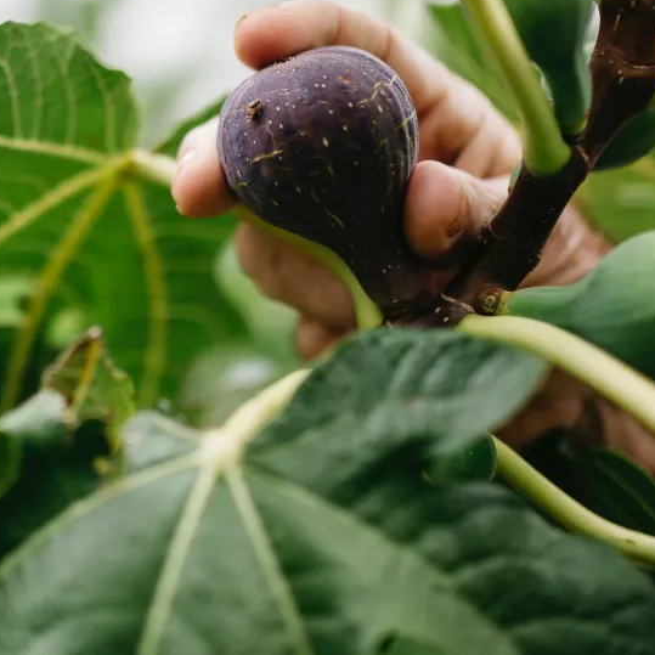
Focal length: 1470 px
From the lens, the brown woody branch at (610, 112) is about 12.2 inches away.
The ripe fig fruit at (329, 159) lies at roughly 12.5 inches from the camera.
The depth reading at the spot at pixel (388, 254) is 13.2 inches.
